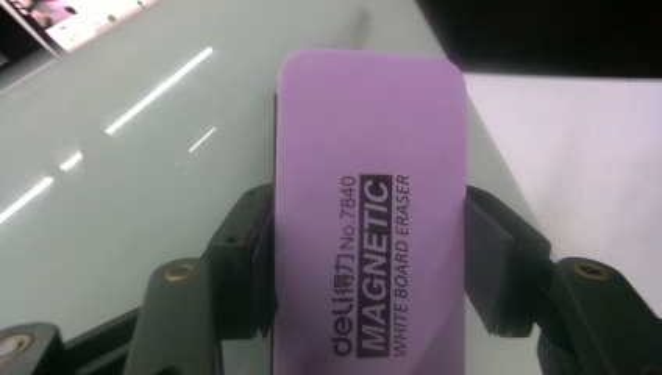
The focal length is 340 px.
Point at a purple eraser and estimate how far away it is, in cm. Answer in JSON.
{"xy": [370, 128], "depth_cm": 8.1}
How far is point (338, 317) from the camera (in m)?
0.078
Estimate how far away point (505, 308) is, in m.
0.070
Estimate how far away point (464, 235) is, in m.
0.085
